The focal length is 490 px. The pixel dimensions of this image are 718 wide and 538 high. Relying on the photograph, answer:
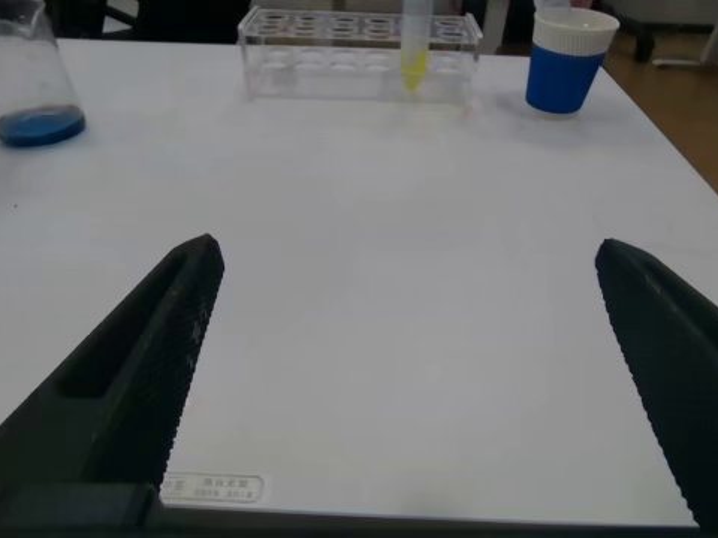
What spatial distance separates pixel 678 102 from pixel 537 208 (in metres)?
2.495

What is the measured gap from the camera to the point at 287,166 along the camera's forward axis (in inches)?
16.89

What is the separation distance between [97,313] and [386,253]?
0.623 feet

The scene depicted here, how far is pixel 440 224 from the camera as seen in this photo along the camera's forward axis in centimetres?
37.1

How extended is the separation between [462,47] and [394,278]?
32.5 centimetres

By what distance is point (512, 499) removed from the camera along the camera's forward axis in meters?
0.220

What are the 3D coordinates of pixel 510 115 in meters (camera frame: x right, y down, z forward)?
(0.160, -0.161, 0.505)

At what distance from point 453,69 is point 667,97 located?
2392 millimetres

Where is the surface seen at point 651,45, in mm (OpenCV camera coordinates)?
(1640, -1253, 2657)

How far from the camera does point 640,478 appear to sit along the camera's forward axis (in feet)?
0.742

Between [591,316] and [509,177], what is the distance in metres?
0.162

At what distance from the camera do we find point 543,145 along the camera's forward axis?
1.513 ft

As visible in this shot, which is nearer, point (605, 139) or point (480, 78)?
point (605, 139)

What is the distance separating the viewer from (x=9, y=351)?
0.279 metres

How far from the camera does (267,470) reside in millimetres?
229

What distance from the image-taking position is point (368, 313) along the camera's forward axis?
304mm

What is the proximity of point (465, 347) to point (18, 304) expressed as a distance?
0.910 feet

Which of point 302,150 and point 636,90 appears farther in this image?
point 636,90

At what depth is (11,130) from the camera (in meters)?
0.428

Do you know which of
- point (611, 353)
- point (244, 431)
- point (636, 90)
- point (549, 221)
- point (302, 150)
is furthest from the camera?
point (636, 90)

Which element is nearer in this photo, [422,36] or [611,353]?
[611,353]

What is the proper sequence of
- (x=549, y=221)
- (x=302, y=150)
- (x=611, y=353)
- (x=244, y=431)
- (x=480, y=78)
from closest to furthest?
(x=244, y=431) → (x=611, y=353) → (x=549, y=221) → (x=302, y=150) → (x=480, y=78)

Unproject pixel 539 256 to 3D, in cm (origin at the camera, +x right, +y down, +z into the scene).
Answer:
(13.0, -0.9, 34.5)
